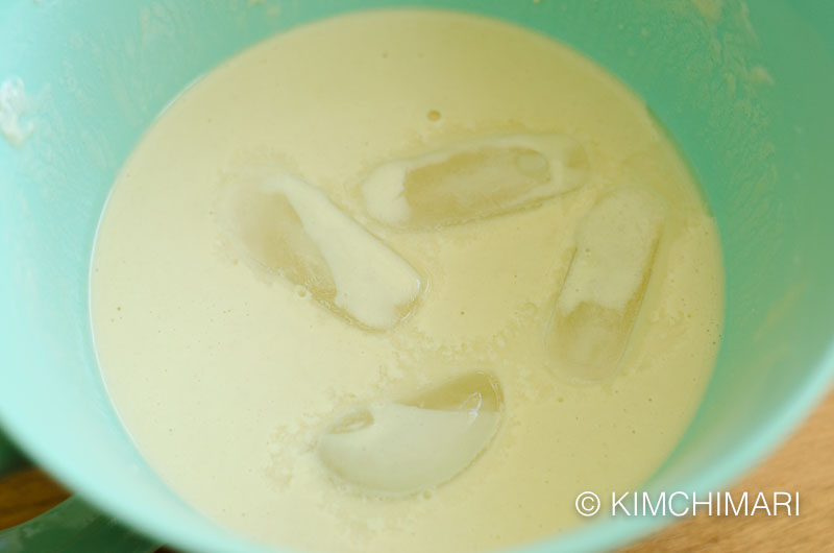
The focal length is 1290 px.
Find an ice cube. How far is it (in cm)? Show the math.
Position in the image: (473, 179)
Endpoints: (365, 202), (586, 157)
Size in the image = √((586 - 365)² + (202 - 157)²) = 226 px
True size ≈ 5.7 cm
Depth = focal length · true size / size in the image = 1290 · 5.7 / 226 = 32.5 cm
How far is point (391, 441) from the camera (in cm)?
28.9
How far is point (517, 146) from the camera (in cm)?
33.3
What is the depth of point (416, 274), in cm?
31.2
